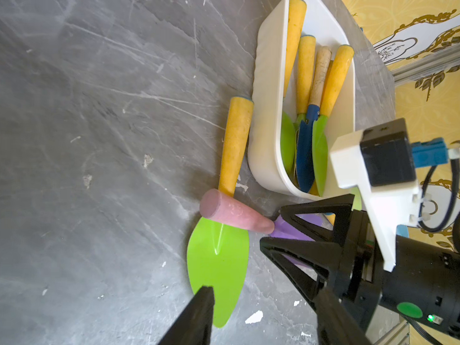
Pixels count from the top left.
Q1. Suppose this photo were printed on window glass so it reads correctly from indoors. Seen from outdoors, is the green blade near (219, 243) to the left or right of the yellow handle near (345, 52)?
A1. Right.

Q2. Setting something down next to the green blade but not between the green blade and the yellow handle, which side of the green blade should it go, right or left?
A2. Left.

Q3. If the items were numbered upward starting from the bottom of the picture, which of the yellow handle or the green blade gets the larger number?
A3. The yellow handle.

Q4. Compared with the green blade, does the yellow handle have more room between it and the photo's bottom edge?
A4. Yes.

